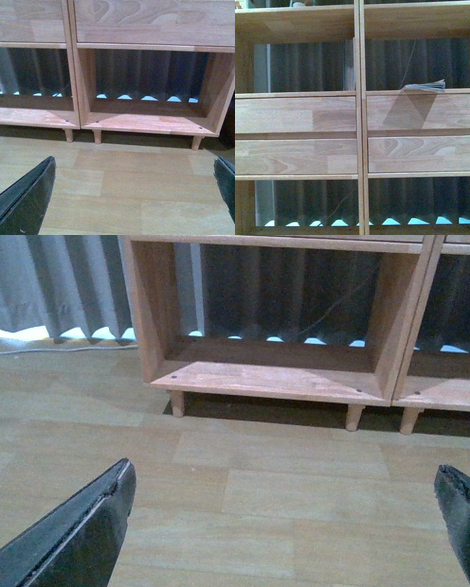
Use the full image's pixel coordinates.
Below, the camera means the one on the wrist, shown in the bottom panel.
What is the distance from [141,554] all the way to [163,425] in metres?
0.360

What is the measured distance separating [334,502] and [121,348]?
2.912 ft

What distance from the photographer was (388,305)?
883 millimetres

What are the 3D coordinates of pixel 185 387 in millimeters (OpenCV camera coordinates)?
(-120, -57, 927)

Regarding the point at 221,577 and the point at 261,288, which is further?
the point at 261,288

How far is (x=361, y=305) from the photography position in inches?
43.13

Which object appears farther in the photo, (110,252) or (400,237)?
(110,252)

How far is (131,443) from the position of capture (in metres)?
0.915

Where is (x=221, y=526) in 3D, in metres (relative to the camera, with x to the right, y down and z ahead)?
(-0.025, 0.220, 0.727)

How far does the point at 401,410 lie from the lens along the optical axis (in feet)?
3.353

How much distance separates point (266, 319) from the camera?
114.9 centimetres

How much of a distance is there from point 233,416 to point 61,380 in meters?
0.535

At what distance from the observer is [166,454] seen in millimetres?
882

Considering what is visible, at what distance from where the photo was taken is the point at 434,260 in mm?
677

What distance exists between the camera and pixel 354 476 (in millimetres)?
833

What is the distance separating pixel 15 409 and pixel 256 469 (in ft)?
2.172

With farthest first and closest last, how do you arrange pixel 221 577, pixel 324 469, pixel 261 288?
pixel 261 288
pixel 324 469
pixel 221 577
